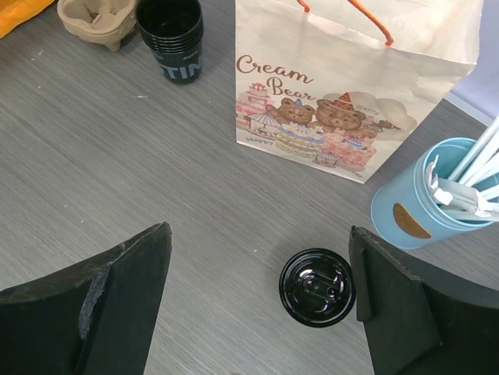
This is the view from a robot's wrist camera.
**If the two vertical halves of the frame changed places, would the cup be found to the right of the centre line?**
No

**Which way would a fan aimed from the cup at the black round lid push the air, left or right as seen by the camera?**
Left

